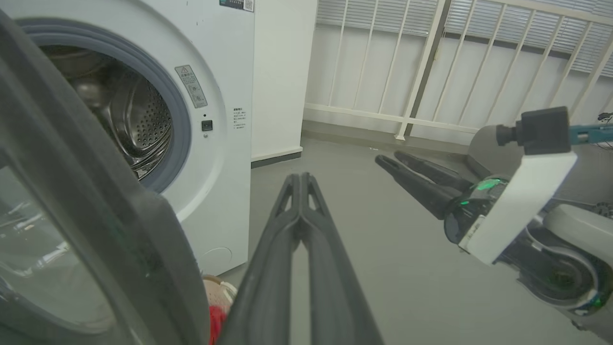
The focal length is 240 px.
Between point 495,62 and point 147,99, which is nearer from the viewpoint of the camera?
point 147,99

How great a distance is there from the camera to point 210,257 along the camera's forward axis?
635mm

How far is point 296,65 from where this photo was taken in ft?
4.023

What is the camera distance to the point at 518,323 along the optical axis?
68.4 cm

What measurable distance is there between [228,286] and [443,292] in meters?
0.693

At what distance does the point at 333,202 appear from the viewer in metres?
1.133

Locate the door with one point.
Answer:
(72, 191)

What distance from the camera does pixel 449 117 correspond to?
6.046 feet

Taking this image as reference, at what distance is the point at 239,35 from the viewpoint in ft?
1.442

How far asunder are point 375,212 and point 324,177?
0.353 metres

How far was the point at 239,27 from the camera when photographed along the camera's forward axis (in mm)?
434

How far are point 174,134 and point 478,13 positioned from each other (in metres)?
1.977

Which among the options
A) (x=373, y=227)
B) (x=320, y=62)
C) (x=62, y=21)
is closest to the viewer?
(x=62, y=21)

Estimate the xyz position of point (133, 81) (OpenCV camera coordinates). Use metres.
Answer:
(-0.523, -0.256, 0.697)

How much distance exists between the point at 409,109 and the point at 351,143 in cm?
54.9

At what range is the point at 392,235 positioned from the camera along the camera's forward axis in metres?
0.976

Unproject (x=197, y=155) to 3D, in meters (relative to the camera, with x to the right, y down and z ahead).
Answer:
(-0.236, -0.020, 0.510)
